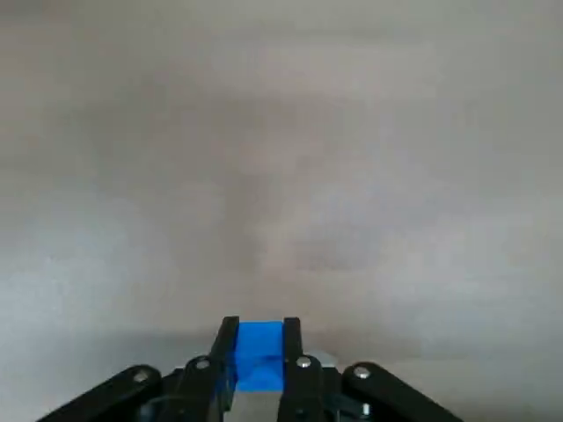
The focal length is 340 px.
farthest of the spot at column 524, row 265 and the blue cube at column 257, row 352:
spot at column 524, row 265
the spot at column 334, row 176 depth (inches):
7
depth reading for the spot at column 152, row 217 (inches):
7
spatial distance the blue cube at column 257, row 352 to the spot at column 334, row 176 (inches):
4
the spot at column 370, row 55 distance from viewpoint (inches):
6
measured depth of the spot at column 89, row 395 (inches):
4
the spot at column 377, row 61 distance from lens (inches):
6
